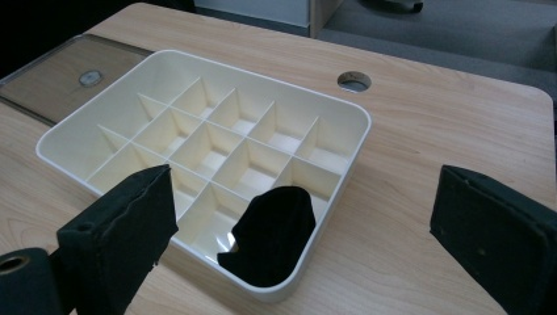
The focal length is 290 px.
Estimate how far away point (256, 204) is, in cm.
22.2
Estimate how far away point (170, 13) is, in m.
0.612
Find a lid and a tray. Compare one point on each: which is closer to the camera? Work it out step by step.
Lid: at (71, 72), depth ≈ 49.6 cm
Tray: at (357, 118), depth ≈ 29.1 cm
Comparison: 29.1 < 49.6
Closer to the camera: tray
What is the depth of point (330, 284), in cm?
25.6
